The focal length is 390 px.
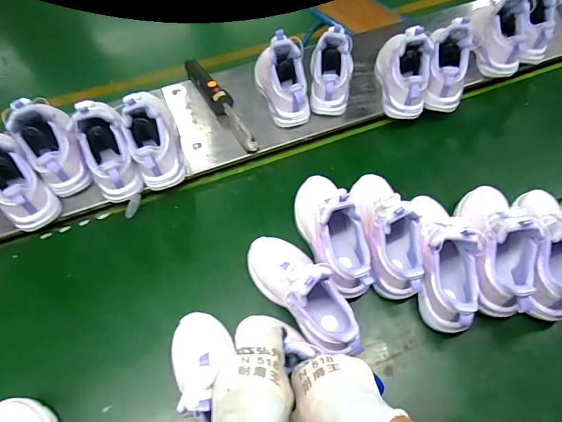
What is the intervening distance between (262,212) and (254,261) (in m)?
0.11

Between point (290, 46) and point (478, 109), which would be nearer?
point (290, 46)

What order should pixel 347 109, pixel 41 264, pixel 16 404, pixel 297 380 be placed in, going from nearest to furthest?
pixel 297 380
pixel 16 404
pixel 41 264
pixel 347 109

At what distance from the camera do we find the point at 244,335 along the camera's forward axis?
1.805ft

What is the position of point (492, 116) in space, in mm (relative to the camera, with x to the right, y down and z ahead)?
(453, -202, 829)

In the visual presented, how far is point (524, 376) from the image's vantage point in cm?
56.0

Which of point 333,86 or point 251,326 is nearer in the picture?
point 251,326

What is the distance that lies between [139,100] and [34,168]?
0.20m

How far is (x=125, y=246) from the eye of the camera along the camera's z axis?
656 mm

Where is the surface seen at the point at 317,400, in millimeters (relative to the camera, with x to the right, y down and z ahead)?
(37, 189, 387)

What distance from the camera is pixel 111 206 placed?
0.69m

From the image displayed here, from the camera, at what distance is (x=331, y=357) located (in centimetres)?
42.1

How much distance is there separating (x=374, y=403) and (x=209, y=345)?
0.24 m

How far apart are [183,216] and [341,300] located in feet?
1.05

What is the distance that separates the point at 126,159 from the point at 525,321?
0.67m

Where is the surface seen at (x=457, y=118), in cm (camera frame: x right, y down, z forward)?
(35.8, -18.7, 78.5)

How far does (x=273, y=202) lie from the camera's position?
699 mm

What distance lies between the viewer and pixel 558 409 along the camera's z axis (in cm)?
54.2

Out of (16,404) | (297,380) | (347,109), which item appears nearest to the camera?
(297,380)

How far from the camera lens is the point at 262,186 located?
717 millimetres

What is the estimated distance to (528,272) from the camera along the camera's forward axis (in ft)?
1.83

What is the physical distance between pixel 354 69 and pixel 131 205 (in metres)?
0.52

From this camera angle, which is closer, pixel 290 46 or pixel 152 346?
pixel 152 346
